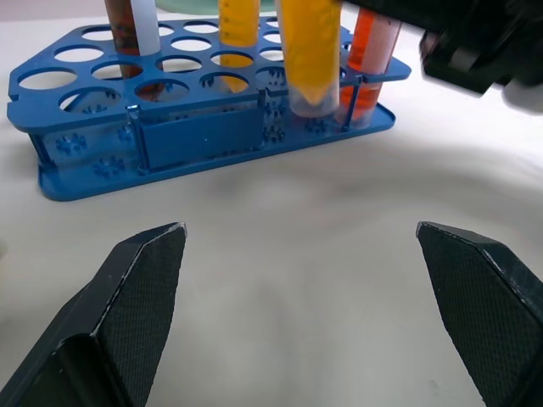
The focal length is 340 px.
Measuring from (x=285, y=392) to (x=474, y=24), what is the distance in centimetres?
13.6

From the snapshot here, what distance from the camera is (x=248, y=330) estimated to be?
129 millimetres

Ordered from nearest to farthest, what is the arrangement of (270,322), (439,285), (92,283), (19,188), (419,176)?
(92,283) → (439,285) → (270,322) → (19,188) → (419,176)

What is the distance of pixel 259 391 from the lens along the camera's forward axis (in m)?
0.114

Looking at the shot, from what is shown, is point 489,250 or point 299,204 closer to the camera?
point 489,250

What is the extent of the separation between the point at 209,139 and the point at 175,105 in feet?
0.097

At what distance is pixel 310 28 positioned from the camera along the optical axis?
0.505 feet

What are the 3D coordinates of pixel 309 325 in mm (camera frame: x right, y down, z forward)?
(15, 48, 134)

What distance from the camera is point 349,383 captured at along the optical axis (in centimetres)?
11.8

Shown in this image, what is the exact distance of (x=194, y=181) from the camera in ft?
0.637

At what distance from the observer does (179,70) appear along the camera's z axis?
0.725 ft

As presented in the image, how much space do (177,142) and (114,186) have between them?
0.134 feet

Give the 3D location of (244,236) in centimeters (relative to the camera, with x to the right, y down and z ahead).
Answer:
(-1.3, 1.5, 16.4)

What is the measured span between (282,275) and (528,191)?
17.5cm

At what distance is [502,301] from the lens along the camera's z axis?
2.59 inches

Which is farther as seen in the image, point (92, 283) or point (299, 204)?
point (299, 204)

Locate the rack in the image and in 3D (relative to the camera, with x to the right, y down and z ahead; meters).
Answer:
[204,136], at (-0.038, -0.039, 0.190)

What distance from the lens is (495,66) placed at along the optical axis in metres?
0.115
